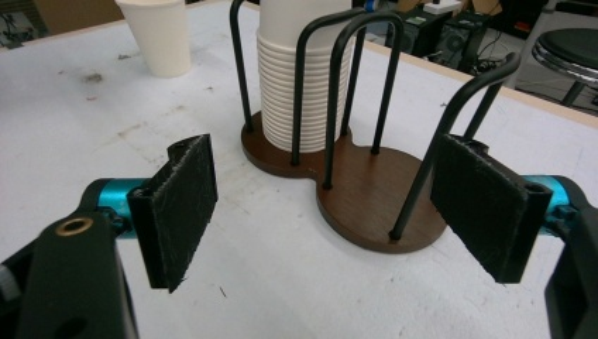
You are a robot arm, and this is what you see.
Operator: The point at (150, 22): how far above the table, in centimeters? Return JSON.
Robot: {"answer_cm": 7.1}
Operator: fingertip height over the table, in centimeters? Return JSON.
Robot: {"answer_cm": 10.8}
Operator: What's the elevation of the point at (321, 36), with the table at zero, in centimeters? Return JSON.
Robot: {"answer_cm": 11.3}
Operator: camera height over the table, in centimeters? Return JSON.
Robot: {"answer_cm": 19.0}
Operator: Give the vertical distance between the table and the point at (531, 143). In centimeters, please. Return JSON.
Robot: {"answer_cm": 0.0}
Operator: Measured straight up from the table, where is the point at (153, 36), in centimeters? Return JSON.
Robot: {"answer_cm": 5.4}
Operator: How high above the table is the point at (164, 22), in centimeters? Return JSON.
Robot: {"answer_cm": 6.9}
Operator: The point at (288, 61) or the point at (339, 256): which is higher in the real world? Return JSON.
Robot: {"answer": "point at (288, 61)"}
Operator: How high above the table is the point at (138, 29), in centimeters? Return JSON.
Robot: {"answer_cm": 6.2}
